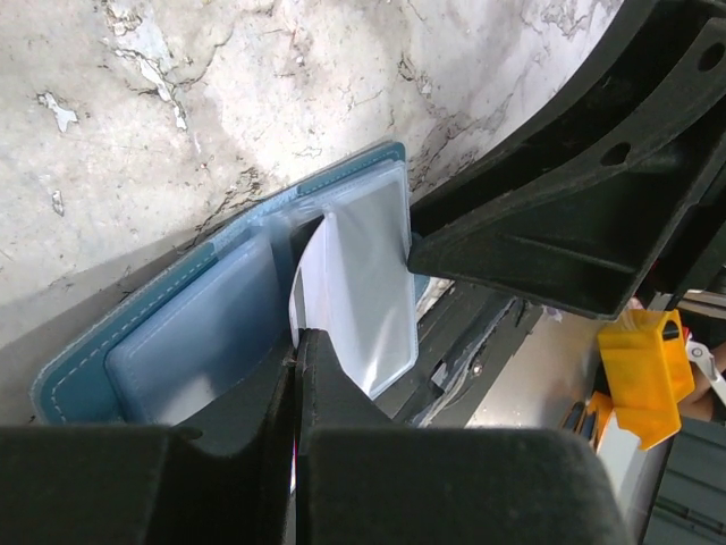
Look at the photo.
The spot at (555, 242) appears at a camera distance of 7 in.
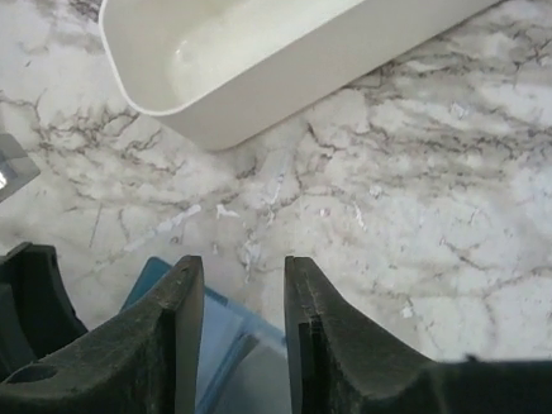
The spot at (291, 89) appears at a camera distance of 13 in.
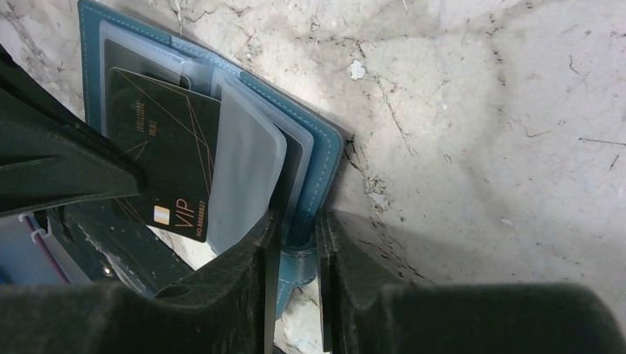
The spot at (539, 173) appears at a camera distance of 4 in.
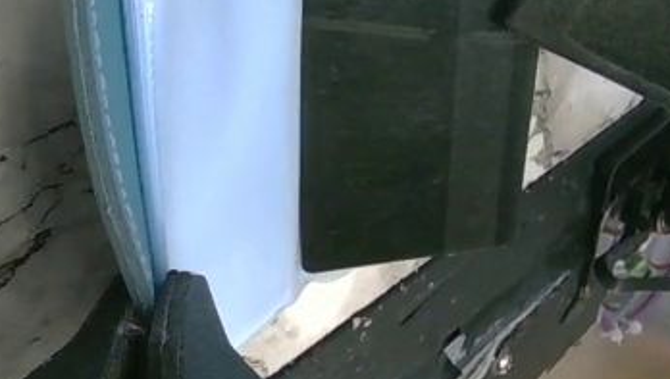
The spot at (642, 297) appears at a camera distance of 22 in.
